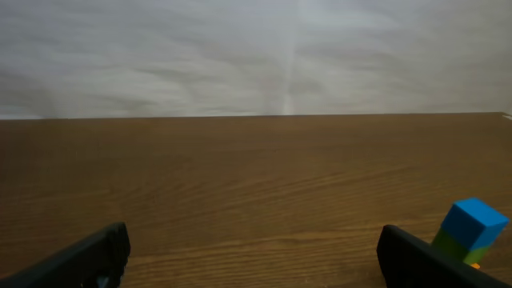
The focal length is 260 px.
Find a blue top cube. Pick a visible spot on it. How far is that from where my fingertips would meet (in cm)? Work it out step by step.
Where the fingertips would meet: pixel (250, 240), depth ≈ 9.6 cm
Blue top cube: pixel (474, 223), depth ≈ 21.4 cm
Ahead = object depth − fingertip depth = 21.4 − 9.6 = 11.8 cm
Right of the fingertips ≈ 18.6 cm
Down from the fingertips ≈ 3.0 cm
Total distance = √(ahead² + right² + down²) = √(11.8² + 18.6² + 3.0²) = 22.2 cm
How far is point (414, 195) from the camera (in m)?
0.42
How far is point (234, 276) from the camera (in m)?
0.28
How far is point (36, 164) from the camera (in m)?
0.41
